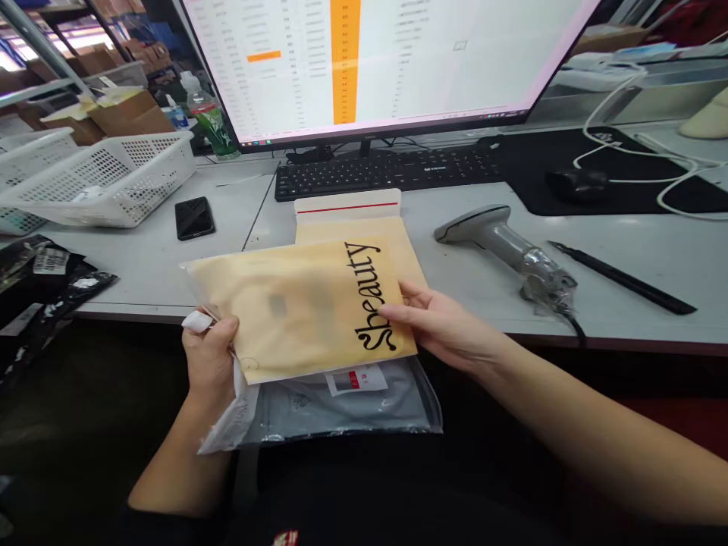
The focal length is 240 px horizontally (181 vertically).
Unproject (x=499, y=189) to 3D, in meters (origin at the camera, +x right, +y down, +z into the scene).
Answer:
(0.232, -0.198, 0.509)

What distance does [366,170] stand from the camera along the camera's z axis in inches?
20.27

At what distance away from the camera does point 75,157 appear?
1.426ft

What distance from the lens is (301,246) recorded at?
0.240m

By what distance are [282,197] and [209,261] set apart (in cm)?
33.3

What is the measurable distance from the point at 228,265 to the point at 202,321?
0.261 ft

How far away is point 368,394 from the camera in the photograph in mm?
310

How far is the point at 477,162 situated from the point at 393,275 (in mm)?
431

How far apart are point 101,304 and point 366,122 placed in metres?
0.640

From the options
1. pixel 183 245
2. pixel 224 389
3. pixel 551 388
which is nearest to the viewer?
pixel 224 389

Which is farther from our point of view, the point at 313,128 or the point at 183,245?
the point at 313,128

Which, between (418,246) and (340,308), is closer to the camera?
(340,308)

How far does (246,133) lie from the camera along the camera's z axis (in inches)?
16.87

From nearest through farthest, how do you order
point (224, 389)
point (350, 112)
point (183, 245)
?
point (224, 389), point (183, 245), point (350, 112)

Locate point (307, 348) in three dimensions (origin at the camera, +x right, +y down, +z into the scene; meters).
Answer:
(-0.057, 0.101, 0.234)

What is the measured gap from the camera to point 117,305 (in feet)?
0.979

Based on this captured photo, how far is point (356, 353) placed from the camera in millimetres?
250

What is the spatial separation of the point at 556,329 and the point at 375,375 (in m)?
0.212

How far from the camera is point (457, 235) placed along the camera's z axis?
38.4cm

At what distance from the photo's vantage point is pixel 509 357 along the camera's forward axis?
0.783 ft

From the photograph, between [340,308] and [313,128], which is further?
[313,128]

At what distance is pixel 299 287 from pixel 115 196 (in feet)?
1.574

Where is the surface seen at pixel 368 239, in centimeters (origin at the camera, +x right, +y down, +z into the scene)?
(0.3, -4.8, 26.8)
